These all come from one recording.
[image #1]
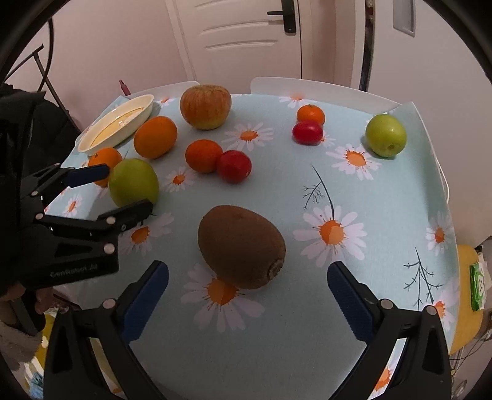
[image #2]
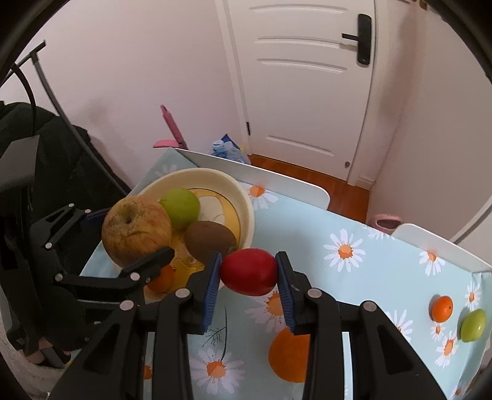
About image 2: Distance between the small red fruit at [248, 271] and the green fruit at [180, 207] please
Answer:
approx 14.6 cm
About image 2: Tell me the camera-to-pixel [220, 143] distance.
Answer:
Estimated at 81.5 cm.
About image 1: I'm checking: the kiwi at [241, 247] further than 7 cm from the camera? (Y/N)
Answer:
Y
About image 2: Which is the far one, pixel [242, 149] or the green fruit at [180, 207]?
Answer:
Pixel [242, 149], by depth.
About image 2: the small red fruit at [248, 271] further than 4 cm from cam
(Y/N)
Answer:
Y
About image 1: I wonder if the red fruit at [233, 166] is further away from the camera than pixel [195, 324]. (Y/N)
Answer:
Y
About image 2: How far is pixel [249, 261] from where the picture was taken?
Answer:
Maybe 10.3 cm.
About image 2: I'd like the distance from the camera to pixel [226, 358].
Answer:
The depth is 15.4 cm.
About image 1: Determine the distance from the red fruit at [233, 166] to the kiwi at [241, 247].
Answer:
Just about 8.3 cm.
